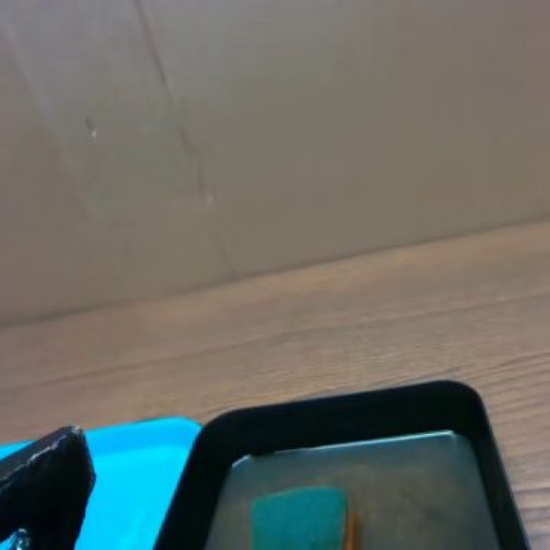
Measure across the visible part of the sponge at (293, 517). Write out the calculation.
True size ~ 5.6 cm
Endpoints: (252, 517), (352, 517)
Size in the image = 352 - 252 = 100 px
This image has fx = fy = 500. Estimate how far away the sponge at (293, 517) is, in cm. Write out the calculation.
Distance from the camera = focal length * true size / size in the image = 500 * 5.6 / 100 = 28.0 cm
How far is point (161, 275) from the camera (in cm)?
65.6
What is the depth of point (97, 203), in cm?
61.0
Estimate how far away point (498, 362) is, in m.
0.392
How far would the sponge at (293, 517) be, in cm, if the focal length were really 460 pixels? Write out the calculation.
Distance from the camera = focal length * true size / size in the image = 460 * 5.6 / 100 = 25.8 cm
